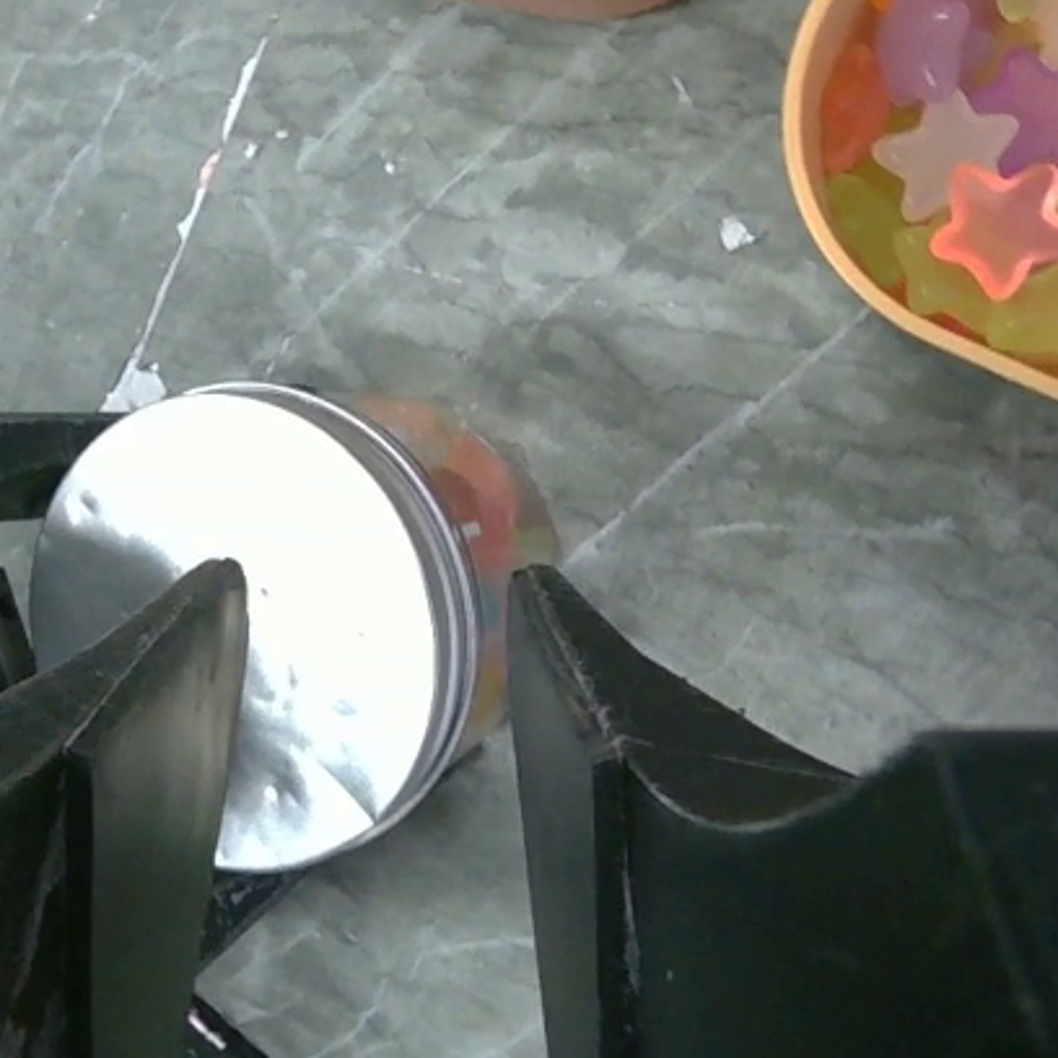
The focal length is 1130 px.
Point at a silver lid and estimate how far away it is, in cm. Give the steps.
Pixel: (219, 478)
Edge pixels: (106, 434), (420, 794)
Size in pixels = √((420 − 106)² + (794 − 434)²) = 478 px
True size ≈ 8.2 cm
Depth = focal length × true size ÷ size in pixels = 1130 × 8.2 ÷ 478 = 19.4 cm
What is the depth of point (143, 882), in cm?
9.2
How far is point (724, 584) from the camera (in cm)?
22.1
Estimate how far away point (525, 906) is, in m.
0.24
